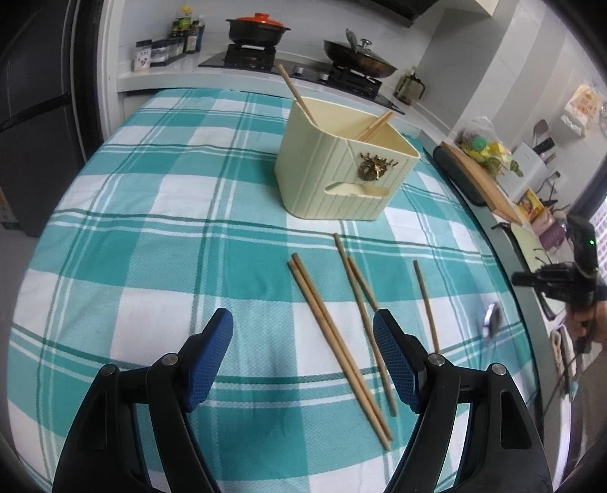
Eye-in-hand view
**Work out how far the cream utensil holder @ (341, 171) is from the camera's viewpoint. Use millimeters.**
245 mm

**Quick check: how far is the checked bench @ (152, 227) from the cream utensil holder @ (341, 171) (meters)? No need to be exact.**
0.22 m

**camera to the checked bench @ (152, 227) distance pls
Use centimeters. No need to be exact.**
23 cm

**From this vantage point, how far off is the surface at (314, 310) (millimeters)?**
227 mm

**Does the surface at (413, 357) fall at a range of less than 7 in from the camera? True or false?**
True

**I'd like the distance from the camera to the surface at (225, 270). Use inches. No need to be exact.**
9 in

